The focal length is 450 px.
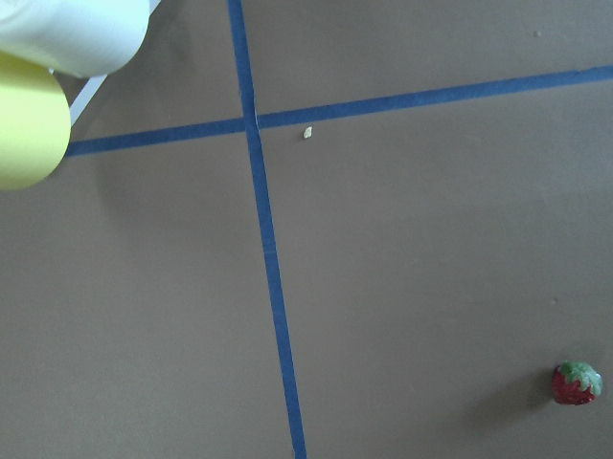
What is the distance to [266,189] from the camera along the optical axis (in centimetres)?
32.2

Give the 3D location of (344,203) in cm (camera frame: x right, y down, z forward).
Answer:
(2.7, -2.1, 32.3)

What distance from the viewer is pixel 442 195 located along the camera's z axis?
32.3 centimetres

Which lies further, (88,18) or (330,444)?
(330,444)

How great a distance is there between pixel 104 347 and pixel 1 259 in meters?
0.100

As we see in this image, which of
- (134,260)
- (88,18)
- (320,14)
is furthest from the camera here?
(134,260)

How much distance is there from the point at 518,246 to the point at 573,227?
42mm

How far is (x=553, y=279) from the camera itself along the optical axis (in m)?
0.331

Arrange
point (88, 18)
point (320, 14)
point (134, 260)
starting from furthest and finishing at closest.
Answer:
point (134, 260) → point (320, 14) → point (88, 18)

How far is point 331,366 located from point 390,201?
0.435 feet

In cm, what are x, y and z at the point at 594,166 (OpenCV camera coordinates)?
(20.7, -4.7, 32.0)

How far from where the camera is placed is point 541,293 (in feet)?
1.090

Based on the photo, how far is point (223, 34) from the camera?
0.308 m

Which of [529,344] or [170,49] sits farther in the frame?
[529,344]

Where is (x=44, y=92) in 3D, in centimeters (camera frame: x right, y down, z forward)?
(-13.2, -7.0, 22.3)

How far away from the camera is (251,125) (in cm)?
31.6

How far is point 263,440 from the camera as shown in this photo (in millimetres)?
346

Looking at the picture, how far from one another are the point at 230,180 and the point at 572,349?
288mm

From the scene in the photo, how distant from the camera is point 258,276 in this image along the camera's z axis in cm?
33.0

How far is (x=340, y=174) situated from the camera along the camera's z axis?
1.052 feet

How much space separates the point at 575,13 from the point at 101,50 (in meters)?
0.307

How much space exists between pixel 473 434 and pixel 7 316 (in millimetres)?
367
